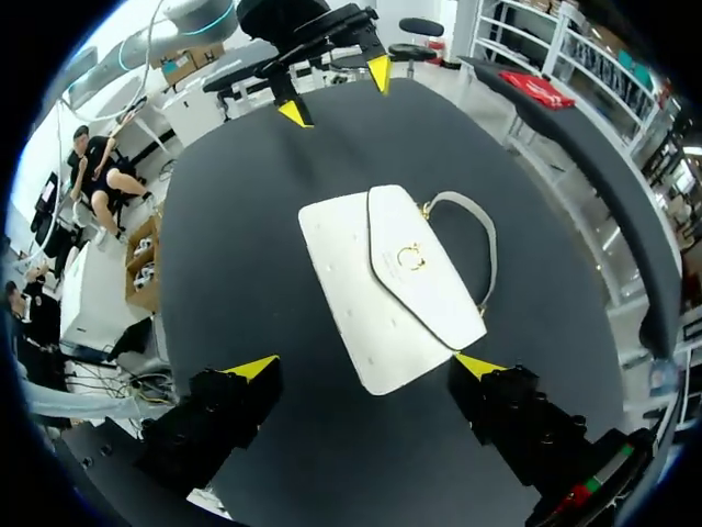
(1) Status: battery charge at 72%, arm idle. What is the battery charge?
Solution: The battery charge is 72%.
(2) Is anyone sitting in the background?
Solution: Yes, someone is.
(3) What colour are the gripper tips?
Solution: Yellow
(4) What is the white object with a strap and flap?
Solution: A handbag
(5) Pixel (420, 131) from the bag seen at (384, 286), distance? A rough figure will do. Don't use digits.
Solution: thirty-five centimetres
